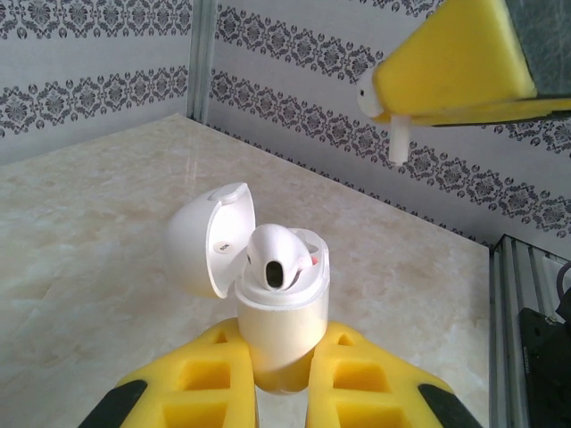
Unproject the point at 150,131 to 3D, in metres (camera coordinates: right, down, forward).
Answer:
(-0.263, -0.174, 0.713)

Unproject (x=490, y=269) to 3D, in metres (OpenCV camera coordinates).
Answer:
(0.346, 0.087, 0.572)

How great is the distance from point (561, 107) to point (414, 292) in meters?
0.416

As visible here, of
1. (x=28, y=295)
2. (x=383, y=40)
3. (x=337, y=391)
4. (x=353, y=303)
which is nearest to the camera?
(x=337, y=391)

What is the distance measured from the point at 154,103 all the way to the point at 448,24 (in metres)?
0.761

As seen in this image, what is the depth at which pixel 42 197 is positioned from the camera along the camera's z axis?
1.569 ft

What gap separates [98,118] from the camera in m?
0.649

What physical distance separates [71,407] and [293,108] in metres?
0.648

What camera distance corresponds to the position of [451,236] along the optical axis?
2.035 feet

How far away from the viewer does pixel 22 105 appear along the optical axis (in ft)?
1.719

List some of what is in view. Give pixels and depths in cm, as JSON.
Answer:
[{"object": "case", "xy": [278, 308], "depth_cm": 7.1}]

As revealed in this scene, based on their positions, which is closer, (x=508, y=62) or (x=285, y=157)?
(x=508, y=62)

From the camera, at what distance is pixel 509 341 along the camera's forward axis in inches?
17.37

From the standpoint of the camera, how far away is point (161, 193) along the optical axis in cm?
54.3

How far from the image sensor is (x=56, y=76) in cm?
55.1

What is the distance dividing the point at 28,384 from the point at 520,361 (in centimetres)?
51.0

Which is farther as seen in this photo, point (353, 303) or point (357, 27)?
point (357, 27)

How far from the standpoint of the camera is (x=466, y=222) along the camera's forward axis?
687 mm
